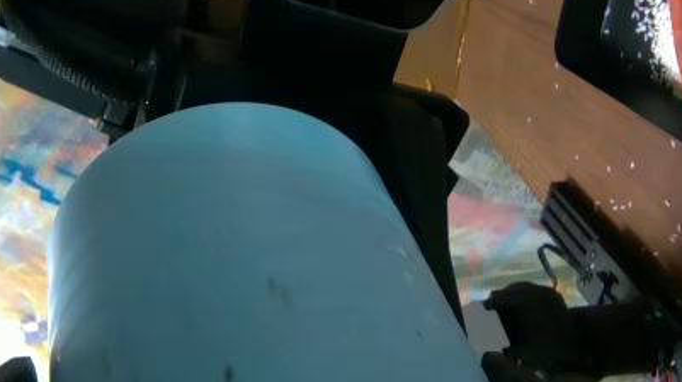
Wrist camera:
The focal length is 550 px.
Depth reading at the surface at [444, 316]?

About 8 cm.

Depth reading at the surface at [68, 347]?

About 8 cm.

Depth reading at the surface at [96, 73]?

About 19 cm.

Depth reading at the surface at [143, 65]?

About 19 cm.

